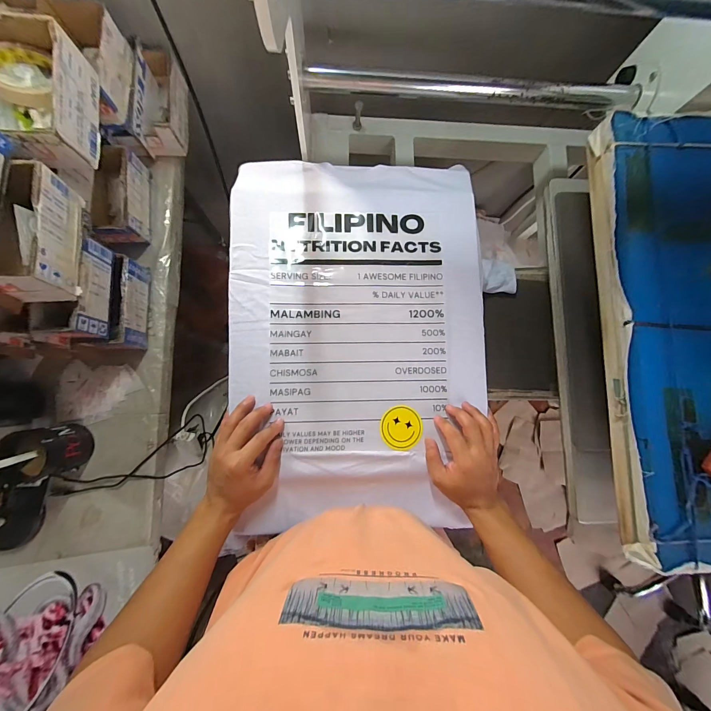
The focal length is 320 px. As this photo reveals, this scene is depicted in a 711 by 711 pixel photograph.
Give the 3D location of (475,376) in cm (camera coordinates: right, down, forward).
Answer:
(19.4, 3.3, 50.9)

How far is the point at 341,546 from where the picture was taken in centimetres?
32.9

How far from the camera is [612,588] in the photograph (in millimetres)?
1411

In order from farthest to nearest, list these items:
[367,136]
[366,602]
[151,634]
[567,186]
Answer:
[367,136] > [567,186] > [151,634] > [366,602]

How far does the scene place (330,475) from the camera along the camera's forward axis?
18.86 inches

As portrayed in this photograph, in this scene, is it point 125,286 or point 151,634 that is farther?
point 125,286

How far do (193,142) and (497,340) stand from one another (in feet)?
3.126

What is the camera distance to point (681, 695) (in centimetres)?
139.6

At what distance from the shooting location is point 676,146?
0.435 m

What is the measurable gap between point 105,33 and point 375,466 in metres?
0.814

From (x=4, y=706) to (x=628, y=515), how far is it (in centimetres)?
102.0

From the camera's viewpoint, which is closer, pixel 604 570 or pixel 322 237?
pixel 322 237

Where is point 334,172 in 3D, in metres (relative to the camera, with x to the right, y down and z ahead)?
(-0.035, -0.313, 0.540)

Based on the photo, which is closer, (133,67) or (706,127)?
(706,127)

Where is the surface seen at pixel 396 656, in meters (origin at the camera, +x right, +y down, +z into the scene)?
(0.026, 0.191, 0.200)

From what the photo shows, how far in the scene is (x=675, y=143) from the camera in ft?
1.434

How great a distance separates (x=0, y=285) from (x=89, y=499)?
1.302ft

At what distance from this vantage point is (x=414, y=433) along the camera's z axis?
49.0cm

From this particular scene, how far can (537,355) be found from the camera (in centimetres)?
65.8

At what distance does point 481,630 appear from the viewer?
8.63 inches

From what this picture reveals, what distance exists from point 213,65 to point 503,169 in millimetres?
841

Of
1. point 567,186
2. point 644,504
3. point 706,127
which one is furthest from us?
point 567,186

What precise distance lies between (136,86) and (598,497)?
1069 millimetres
